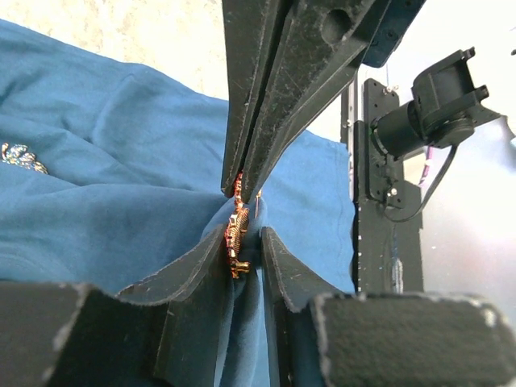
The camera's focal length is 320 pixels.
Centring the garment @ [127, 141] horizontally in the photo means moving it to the right.
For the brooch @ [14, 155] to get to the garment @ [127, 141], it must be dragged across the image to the right.
